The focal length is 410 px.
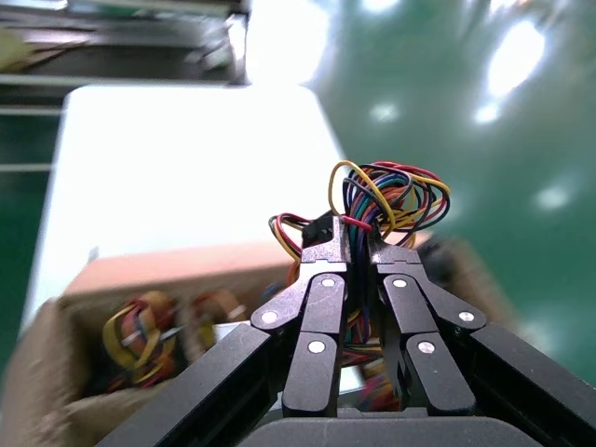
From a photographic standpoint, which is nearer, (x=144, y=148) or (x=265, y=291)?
(x=265, y=291)

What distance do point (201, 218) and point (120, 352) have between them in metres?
0.498

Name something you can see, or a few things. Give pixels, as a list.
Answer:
- power supply [391, 195]

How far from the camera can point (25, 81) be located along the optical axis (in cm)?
141.8

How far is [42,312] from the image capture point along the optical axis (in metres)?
0.334

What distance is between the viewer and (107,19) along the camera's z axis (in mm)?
1861

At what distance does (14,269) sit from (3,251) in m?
0.096

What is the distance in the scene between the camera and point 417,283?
0.115 meters

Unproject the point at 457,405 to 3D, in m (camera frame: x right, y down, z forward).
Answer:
(0.030, 0.034, 0.072)

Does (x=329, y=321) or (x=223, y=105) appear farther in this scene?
(x=223, y=105)

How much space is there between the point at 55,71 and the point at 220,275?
156.4 centimetres

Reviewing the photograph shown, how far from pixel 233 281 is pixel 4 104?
1.501 meters

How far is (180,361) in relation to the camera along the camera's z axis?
1.109ft

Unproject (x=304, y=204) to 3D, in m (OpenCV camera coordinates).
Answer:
(0.017, -0.040, 0.854)

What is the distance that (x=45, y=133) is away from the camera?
1923 millimetres

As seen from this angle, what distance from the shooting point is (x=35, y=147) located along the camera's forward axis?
1.856 metres

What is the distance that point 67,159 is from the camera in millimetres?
849

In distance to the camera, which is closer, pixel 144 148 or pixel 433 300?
pixel 433 300
